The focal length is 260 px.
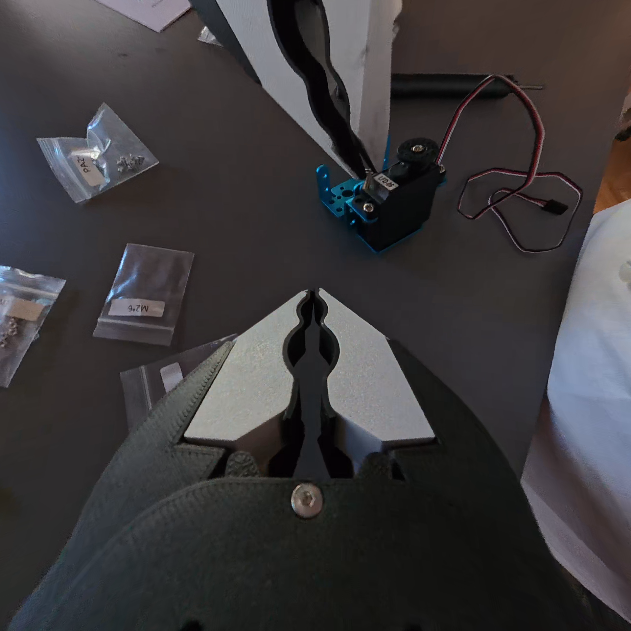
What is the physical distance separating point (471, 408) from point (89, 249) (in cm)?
25.4

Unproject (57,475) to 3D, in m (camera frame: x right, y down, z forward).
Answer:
(-0.126, 0.078, 0.129)

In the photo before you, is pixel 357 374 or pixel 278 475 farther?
pixel 278 475

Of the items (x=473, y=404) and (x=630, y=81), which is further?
(x=630, y=81)

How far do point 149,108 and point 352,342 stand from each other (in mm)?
243

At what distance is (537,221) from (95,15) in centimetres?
40.2

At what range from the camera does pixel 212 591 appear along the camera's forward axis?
40mm

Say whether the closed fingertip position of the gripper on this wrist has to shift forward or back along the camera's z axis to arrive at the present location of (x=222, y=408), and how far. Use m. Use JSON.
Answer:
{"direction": "back", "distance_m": 0.081}

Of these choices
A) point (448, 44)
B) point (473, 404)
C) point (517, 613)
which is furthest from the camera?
point (448, 44)

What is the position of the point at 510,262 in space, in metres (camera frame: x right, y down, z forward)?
(0.142, -0.039, 0.192)

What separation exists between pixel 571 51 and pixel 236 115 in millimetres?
352

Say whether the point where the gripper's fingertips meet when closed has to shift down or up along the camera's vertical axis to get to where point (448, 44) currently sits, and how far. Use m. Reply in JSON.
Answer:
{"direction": "up", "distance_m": 0.250}

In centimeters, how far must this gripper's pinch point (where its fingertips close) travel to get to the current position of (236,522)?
11.8

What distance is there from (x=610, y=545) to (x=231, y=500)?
229 millimetres

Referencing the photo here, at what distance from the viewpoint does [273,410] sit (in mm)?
71

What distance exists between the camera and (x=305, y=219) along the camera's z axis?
0.613ft

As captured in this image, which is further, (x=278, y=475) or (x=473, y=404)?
(x=473, y=404)

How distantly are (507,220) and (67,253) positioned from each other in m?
0.305

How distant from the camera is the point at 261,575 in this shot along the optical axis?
41 millimetres

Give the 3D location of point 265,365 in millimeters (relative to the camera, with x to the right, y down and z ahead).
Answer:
(-16, 16, 86)

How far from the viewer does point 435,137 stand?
0.221 meters

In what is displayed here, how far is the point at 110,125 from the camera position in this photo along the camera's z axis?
174 millimetres

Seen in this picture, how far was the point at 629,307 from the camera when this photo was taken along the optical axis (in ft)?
0.481

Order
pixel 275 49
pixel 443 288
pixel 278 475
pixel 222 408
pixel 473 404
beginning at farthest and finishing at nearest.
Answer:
pixel 443 288
pixel 473 404
pixel 278 475
pixel 275 49
pixel 222 408

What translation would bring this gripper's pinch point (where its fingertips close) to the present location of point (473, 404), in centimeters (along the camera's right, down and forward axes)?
(9.6, 6.8, 0.7)

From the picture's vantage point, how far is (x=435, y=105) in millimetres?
232

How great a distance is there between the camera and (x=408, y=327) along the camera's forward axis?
17.1 cm
